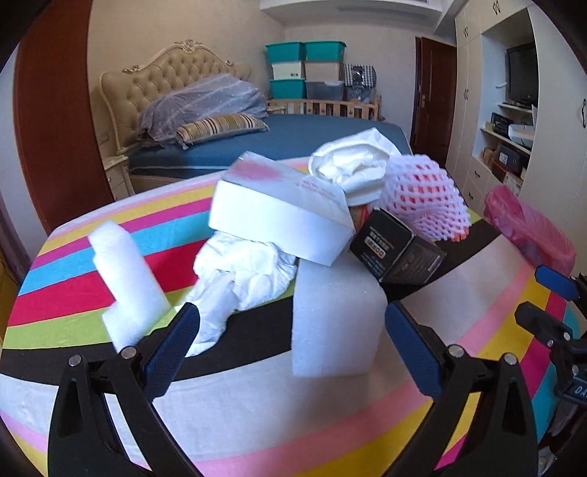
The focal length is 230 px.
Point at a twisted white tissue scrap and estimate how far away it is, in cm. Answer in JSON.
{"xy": [241, 274], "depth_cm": 14.8}
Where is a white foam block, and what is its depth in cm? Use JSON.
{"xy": [339, 302], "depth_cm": 11.5}
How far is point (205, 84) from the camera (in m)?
1.461
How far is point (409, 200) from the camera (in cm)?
15.9
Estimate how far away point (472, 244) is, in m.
0.230
